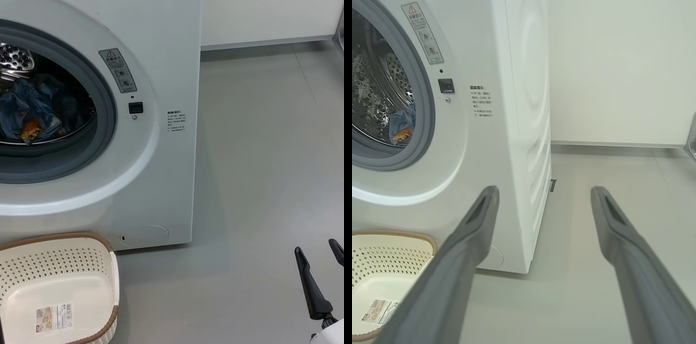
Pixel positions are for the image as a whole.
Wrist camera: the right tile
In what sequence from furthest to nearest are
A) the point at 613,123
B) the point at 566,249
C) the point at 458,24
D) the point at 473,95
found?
1. the point at 613,123
2. the point at 566,249
3. the point at 473,95
4. the point at 458,24

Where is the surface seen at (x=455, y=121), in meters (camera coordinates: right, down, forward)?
(-0.107, -0.079, 0.374)

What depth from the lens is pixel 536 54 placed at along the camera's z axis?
0.476 meters

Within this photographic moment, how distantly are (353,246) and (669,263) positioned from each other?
0.764 metres

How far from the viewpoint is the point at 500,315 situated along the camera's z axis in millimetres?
501

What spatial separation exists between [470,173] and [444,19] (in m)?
0.224

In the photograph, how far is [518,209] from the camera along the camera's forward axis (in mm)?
437

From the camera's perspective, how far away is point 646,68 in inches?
31.03

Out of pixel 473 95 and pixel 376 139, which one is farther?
pixel 376 139

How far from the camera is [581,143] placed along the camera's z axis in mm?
1008

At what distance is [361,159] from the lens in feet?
1.543

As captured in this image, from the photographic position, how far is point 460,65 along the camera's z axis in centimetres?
31.0

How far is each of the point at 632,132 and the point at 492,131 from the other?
2.513 ft

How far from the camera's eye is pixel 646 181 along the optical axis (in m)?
0.857

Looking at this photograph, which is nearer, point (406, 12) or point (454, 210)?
point (406, 12)

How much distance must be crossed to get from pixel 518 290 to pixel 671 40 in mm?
873

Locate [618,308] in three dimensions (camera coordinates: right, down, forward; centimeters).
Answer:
(20.0, 29.0, 48.8)
